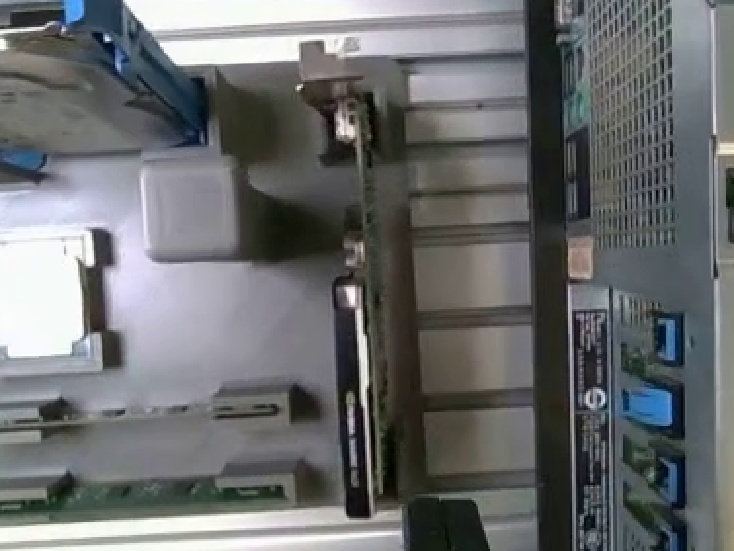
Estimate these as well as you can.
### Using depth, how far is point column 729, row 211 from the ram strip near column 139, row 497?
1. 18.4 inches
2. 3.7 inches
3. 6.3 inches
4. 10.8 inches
4.

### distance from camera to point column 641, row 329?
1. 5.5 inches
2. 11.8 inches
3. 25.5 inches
2.

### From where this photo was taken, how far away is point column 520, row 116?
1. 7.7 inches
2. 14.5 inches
2.

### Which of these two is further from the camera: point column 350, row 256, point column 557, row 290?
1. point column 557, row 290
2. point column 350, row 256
1.

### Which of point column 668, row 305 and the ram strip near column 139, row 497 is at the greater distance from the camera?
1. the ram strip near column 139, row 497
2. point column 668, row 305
1.

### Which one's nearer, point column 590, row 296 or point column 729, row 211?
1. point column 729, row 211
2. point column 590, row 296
1.

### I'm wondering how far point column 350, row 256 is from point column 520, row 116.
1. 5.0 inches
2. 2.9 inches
1.

